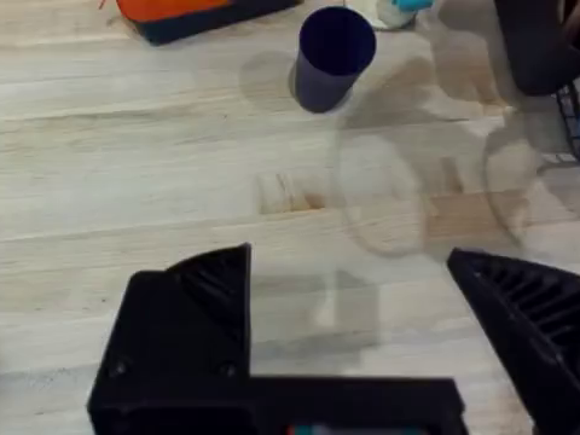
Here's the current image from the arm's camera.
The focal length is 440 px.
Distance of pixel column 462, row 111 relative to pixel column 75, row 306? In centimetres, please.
Approximately 49.8 cm
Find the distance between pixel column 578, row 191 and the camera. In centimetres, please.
Approximately 55.0 cm
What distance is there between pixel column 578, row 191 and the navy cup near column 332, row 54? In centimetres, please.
Approximately 33.1 cm
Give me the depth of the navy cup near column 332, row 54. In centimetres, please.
Approximately 50.2 cm
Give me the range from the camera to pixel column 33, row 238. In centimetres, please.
Approximately 45.7 cm
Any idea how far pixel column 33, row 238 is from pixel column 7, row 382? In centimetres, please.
Approximately 15.0 cm
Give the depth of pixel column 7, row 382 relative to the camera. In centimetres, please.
Approximately 42.7 cm
